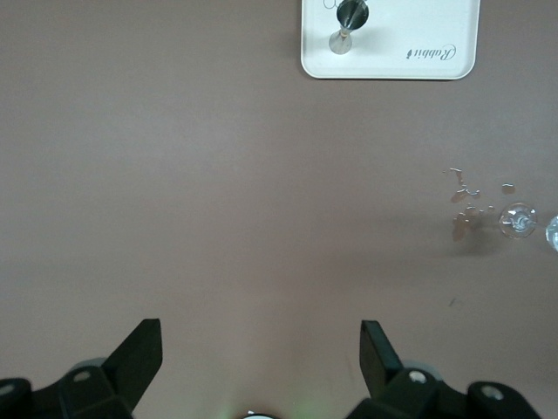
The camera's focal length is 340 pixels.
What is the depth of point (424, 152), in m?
0.624
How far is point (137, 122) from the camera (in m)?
0.627
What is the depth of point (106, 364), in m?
0.117
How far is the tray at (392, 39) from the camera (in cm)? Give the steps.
Physical span ≈ 31.0 cm
Opposite edges: (301, 40), (476, 40)
Span in pixels = 476 - 301 = 175 px
Depth = focal length * physical span / span in pixels = 340 * 31.0 / 175 = 60.2 cm
